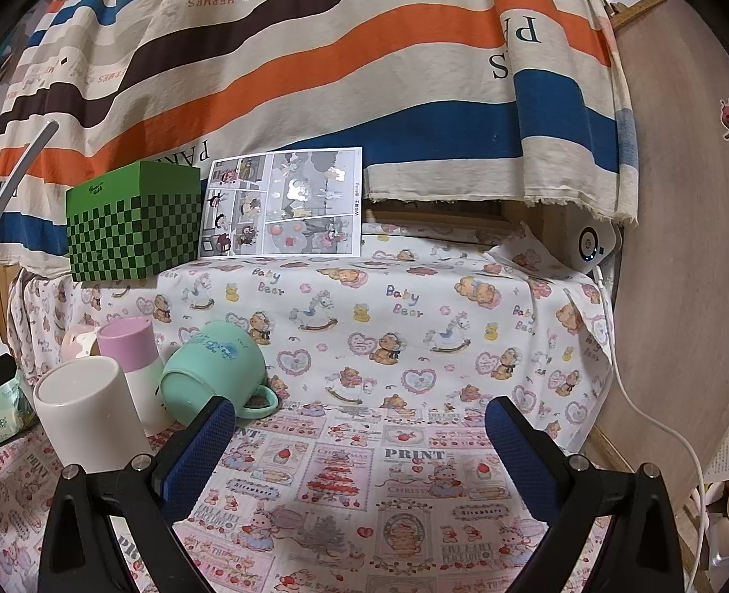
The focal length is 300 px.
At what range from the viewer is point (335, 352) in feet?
0.99

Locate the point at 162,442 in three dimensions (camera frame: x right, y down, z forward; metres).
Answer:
(-0.198, 0.140, 0.218)

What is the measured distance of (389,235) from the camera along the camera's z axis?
38.5 cm

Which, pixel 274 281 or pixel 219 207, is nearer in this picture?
pixel 274 281

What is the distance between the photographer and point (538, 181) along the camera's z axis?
197 millimetres

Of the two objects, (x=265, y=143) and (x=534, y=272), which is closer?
(x=534, y=272)

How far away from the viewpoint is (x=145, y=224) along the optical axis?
0.26m

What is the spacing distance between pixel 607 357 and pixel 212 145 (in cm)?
61.6

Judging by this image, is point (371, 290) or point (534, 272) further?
point (534, 272)

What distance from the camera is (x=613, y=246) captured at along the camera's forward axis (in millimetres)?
241

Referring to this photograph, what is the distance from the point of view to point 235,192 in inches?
14.89

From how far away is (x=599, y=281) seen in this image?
26.9cm

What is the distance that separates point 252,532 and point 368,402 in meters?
0.19

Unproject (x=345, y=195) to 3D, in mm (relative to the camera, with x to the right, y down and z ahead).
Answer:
(-25, -134, 382)

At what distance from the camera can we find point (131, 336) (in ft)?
0.69

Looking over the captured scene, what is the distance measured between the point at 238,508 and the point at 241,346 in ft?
0.52

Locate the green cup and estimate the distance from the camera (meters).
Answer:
(215, 373), 0.231 meters

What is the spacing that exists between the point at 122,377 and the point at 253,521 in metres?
0.13
